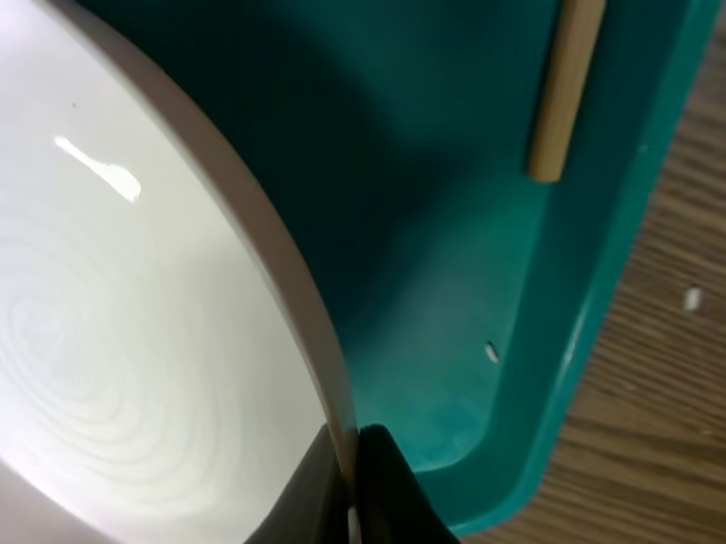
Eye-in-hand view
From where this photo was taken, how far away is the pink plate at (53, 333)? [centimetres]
13.1 centimetres.

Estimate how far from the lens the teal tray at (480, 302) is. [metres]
0.133 metres.

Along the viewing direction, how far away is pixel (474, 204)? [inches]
4.7 inches.

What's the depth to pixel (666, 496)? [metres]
0.152 metres.

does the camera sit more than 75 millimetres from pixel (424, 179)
Yes.

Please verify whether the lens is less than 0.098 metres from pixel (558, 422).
No.

